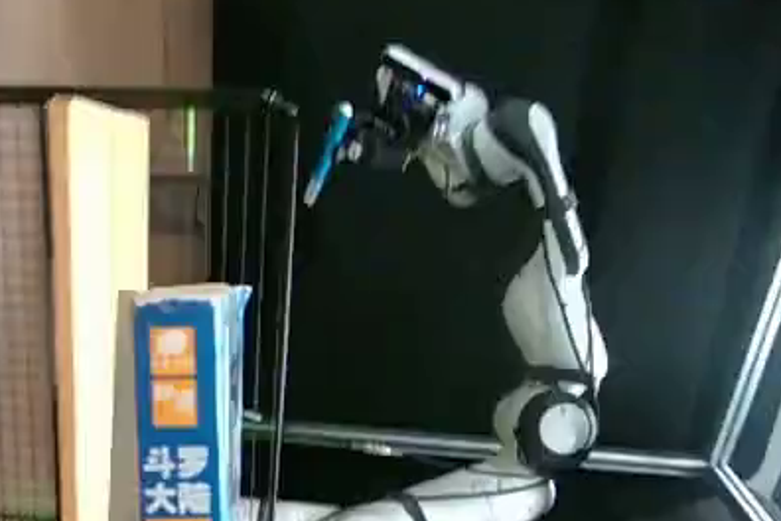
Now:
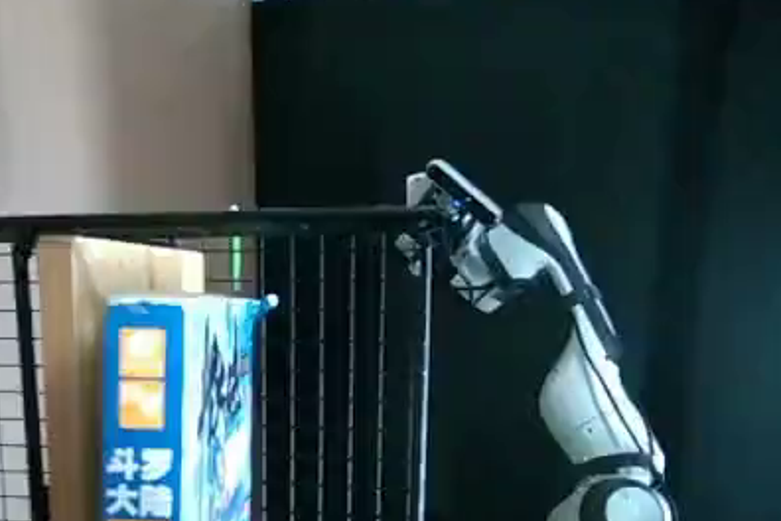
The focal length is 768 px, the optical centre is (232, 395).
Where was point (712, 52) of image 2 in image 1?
out of view
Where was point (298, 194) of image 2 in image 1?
[252, 86]
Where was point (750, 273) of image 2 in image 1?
[647, 178]
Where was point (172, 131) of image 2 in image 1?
[134, 23]
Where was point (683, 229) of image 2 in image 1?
[593, 135]
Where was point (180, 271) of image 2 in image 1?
[131, 134]
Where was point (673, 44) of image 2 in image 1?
out of view
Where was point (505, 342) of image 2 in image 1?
[432, 232]
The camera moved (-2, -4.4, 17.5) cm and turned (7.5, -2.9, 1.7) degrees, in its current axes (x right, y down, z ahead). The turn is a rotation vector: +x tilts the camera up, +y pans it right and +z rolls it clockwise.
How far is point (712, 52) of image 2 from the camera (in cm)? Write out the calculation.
Match in image 1: out of view, so can't triangulate
Estimated depth: about 122.6 cm
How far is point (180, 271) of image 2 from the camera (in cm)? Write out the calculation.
Match in image 1: (131, 134)
Lens distortion: small
Without the rotation = (131, 134) rotated by (-7.5, 2.9, -1.7) degrees = (167, 245)
Parallax in y = 245 - 271 = -26 px
Pixels from centre = 245 - 395 = -150 px
Depth = (focal length * move down - pixels from centre * move ahead) / parallax = (768 * (-4.4) - (-150) * 17.5) / (-26) = (-3379.2 - (-2625)) / (-26) = -754.2 / (-26) = 29.0 cm
